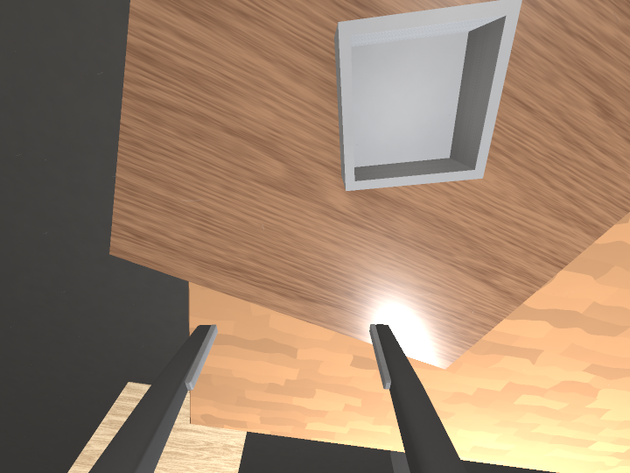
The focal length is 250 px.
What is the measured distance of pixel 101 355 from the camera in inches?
58.90

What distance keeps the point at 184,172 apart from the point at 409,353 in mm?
382

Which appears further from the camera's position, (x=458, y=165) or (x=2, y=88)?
(x=2, y=88)

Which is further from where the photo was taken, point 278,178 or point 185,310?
point 185,310

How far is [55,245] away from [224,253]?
52.77 inches

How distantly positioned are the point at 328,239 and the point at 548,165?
22.4 cm

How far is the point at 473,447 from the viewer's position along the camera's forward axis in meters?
0.52

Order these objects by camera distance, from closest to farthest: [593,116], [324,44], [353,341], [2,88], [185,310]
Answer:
[324,44]
[593,116]
[353,341]
[2,88]
[185,310]

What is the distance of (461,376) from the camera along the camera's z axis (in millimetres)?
403

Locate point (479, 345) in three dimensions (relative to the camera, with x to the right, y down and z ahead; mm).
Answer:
(238, 158, 368)

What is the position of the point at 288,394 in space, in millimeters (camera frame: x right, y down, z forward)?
(-46, 272, 436)

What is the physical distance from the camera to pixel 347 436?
503mm

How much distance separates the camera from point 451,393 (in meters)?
0.43

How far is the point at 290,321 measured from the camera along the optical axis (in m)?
0.35

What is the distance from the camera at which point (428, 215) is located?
270mm

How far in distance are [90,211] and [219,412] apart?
1.04 meters

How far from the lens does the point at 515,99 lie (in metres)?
0.22
